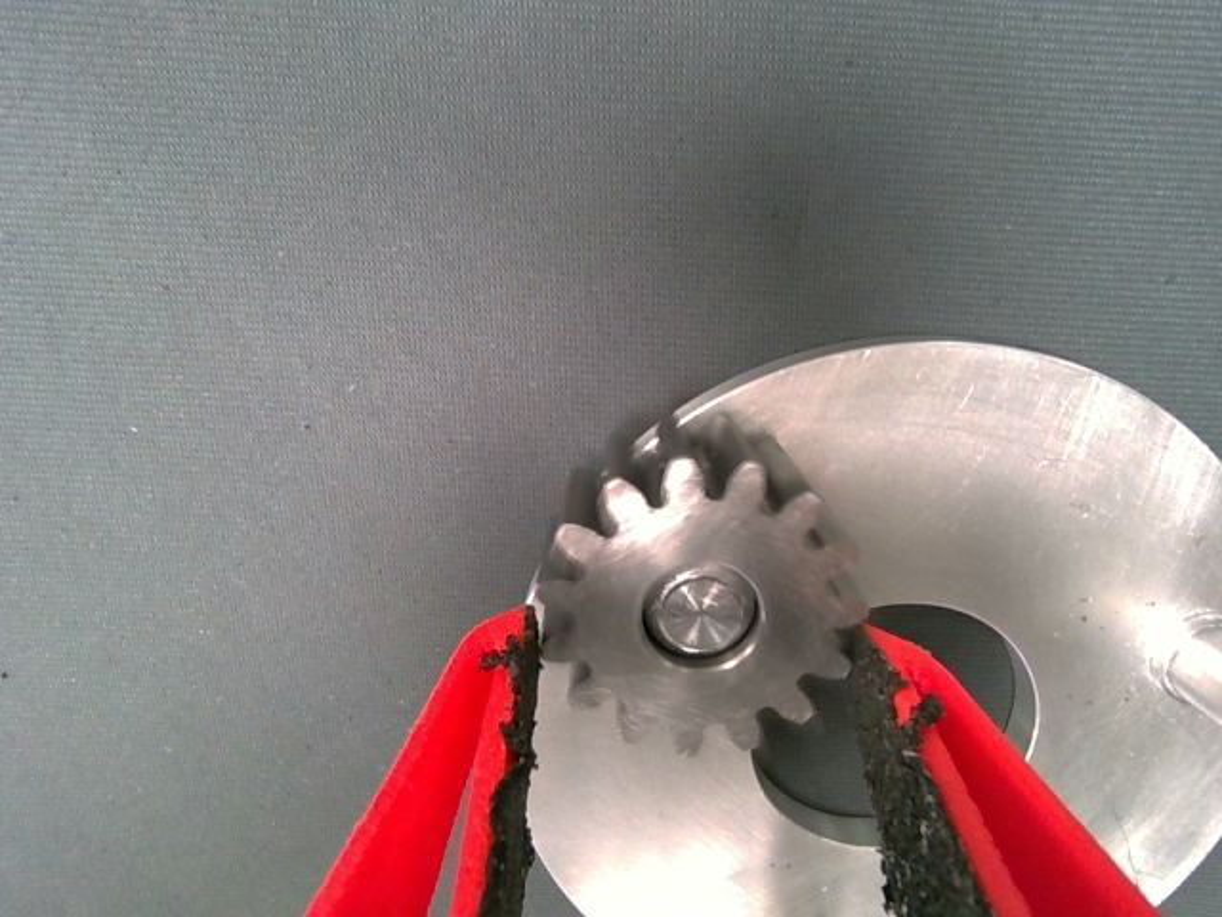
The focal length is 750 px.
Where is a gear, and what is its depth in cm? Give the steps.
Location: (694, 602)
Edges: (570, 679), (815, 534)
Apparent size = √((815 − 570)² + (679 − 534)²) = 285 px
True size ≈ 3.7 cm
Depth = focal length × true size ÷ apparent size = 750 × 3.7 ÷ 285 = 9.7 cm
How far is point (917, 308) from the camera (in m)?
0.114
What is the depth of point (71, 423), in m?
0.118
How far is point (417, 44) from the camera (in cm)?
10.3
